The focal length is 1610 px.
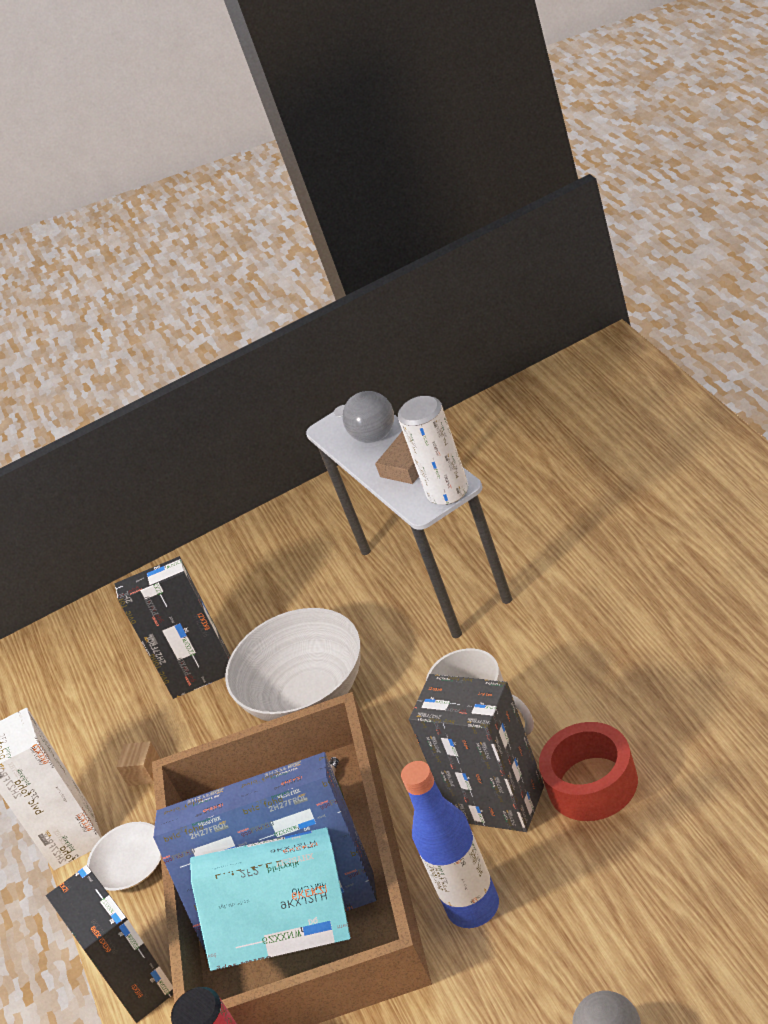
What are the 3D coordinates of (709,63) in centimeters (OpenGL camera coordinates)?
(88.6, 122.0, -438.5)

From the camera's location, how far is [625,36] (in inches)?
182.94

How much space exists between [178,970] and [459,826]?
0.35 meters

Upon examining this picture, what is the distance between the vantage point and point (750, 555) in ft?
6.69

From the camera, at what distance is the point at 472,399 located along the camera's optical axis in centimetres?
245.3

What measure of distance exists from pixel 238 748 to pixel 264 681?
156mm

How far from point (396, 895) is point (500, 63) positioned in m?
1.48

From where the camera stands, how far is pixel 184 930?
1.79 metres

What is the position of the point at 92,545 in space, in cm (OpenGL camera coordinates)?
(-42.1, -4.8, -232.9)

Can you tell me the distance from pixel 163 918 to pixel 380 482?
0.59m

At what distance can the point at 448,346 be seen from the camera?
2.39 metres

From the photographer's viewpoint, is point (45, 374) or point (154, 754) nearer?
point (154, 754)

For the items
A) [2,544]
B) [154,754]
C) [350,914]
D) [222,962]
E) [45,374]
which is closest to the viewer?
[222,962]

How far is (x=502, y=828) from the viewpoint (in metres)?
1.83

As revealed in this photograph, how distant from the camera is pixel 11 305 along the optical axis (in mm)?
4511

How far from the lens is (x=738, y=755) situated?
1813 millimetres

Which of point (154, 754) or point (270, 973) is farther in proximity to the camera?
point (154, 754)
